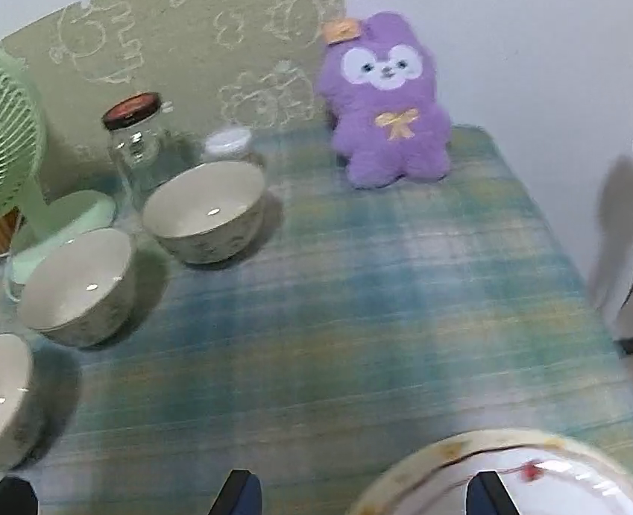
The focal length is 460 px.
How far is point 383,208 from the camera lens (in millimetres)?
487

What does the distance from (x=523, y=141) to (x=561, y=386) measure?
0.47 m

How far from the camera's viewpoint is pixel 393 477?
0.759 ft

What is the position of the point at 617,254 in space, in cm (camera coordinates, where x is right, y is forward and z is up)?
(61.7, 81.1, 3.7)

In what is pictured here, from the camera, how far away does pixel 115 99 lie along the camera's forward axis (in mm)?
574

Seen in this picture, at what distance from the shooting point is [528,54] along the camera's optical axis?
55.7cm

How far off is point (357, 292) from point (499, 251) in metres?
0.14

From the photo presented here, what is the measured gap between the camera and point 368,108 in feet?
1.60

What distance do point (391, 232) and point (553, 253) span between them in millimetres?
163

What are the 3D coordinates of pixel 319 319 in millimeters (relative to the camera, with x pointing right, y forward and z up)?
(2, 383, -52)

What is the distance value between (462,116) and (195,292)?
44.6 cm

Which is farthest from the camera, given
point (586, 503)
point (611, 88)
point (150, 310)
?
point (611, 88)

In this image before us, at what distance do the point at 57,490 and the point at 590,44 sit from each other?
0.82 metres

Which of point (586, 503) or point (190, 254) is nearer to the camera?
point (586, 503)

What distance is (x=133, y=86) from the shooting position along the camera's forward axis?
567mm

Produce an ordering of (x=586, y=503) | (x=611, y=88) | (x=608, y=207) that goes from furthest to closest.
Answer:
(x=608, y=207)
(x=611, y=88)
(x=586, y=503)

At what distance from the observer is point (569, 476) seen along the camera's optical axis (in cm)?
20.4

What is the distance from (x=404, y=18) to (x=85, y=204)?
1.546ft

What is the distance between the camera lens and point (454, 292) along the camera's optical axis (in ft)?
1.26

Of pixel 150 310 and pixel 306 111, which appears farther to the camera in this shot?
pixel 306 111

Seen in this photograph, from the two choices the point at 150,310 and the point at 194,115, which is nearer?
the point at 150,310

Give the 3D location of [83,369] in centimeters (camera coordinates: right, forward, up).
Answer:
(-22.0, 38.2, -9.3)

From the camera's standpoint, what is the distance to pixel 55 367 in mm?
391
